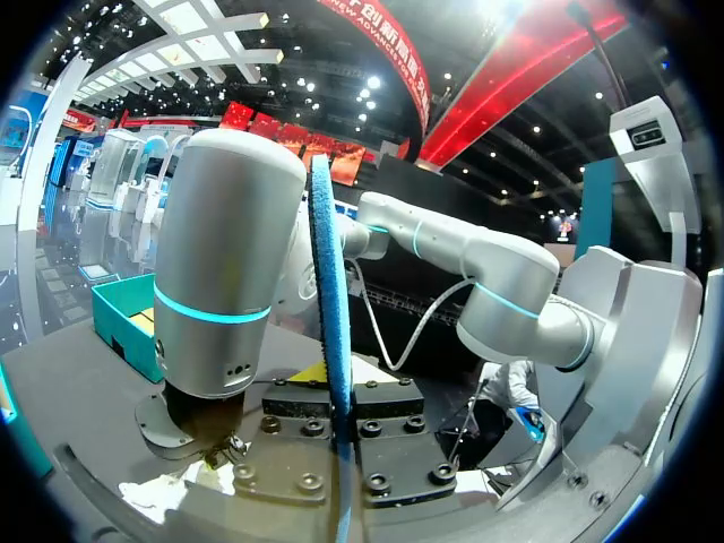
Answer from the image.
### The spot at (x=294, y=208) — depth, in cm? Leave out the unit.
15.5

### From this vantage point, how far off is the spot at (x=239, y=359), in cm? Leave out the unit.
15.4

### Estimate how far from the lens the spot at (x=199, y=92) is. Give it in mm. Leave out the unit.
4906

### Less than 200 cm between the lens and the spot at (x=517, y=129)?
no

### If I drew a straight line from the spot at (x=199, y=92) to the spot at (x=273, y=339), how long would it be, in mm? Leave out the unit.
8570

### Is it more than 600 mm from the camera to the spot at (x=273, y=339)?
yes

